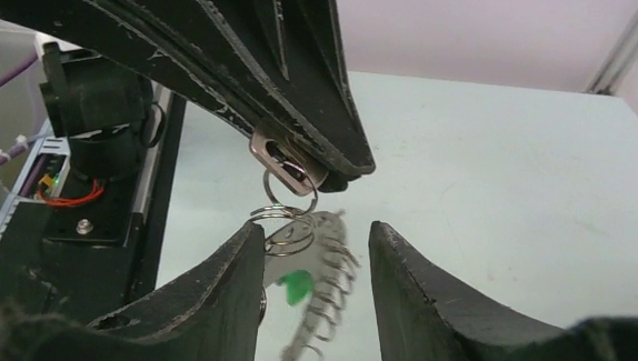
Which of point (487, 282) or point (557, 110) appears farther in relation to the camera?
point (557, 110)

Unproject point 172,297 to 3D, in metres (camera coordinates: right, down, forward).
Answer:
(-0.026, 0.021, 0.086)

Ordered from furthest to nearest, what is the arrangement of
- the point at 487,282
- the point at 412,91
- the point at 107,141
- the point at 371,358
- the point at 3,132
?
the point at 412,91
the point at 3,132
the point at 487,282
the point at 107,141
the point at 371,358

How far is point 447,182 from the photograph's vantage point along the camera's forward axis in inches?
22.93

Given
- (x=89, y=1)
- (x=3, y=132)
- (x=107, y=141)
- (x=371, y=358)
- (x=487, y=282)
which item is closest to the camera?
(x=89, y=1)

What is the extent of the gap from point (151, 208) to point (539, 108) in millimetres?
584

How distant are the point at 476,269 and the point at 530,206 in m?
0.138

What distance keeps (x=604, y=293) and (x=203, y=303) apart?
53.8cm

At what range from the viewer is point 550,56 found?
81.1 cm

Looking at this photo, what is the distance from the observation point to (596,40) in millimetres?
795

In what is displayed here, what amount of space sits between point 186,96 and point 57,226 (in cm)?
37.0

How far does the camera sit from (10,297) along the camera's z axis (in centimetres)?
39.2

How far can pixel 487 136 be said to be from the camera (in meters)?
0.663

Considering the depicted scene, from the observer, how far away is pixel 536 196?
23.37 inches

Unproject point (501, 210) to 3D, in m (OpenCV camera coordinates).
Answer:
(0.216, 0.035, 0.565)

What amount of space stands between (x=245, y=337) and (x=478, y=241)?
1.527 ft

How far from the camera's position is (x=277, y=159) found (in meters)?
0.137

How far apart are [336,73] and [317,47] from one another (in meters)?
0.011

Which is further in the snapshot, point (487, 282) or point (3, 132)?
point (3, 132)

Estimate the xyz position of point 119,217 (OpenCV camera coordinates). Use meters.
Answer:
(-0.193, 0.035, 0.460)

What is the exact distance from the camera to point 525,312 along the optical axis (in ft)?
1.543

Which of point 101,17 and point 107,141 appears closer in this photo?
point 101,17

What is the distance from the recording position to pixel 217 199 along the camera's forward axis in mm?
509
